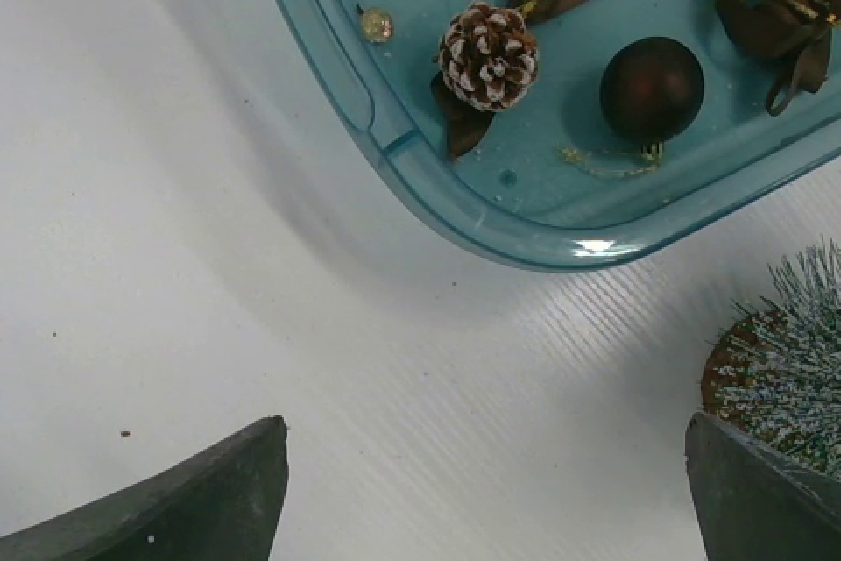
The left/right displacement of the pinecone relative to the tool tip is 0.1 cm to the right.
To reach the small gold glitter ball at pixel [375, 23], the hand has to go left.
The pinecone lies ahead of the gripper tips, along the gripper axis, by 20.3 cm.
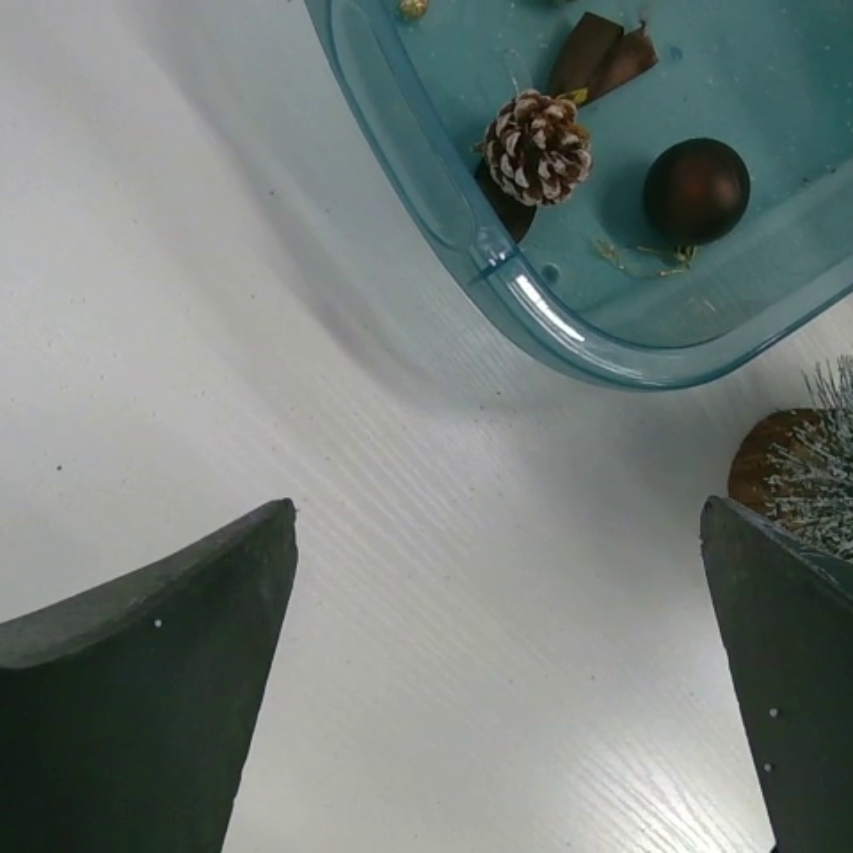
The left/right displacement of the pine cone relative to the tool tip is 1.5 cm to the right.
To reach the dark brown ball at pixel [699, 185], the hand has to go right.
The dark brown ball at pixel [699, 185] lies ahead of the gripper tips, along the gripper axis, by 19.3 cm.
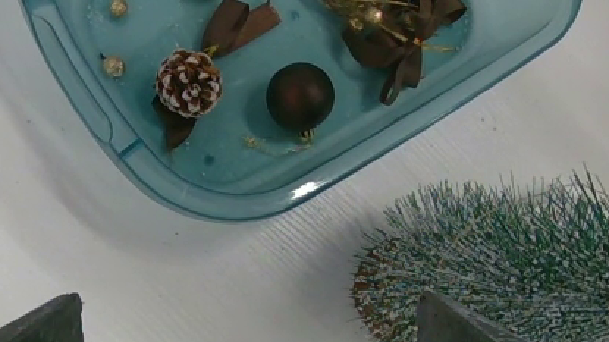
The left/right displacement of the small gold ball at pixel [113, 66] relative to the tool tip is 9.4 cm to the left.
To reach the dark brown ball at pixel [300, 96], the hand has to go right.
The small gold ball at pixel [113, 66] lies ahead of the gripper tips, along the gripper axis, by 25.9 cm.
